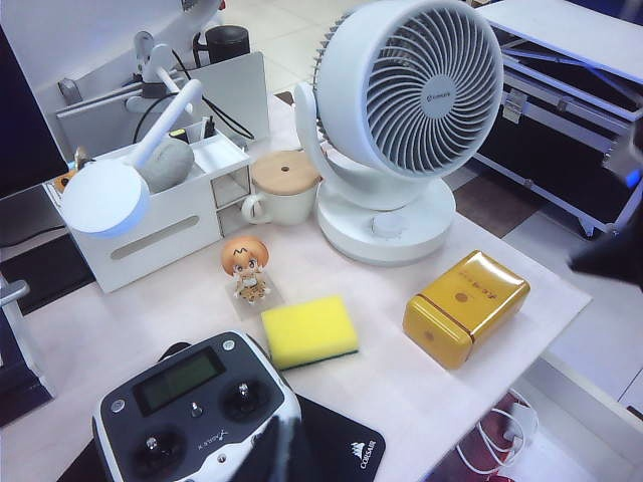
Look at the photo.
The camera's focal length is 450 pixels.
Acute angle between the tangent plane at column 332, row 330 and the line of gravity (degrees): 89 degrees
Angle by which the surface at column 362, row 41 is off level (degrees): 45 degrees
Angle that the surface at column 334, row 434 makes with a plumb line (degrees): 89 degrees
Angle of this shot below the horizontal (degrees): 45 degrees
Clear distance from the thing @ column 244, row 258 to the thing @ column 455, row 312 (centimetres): 16.8 cm
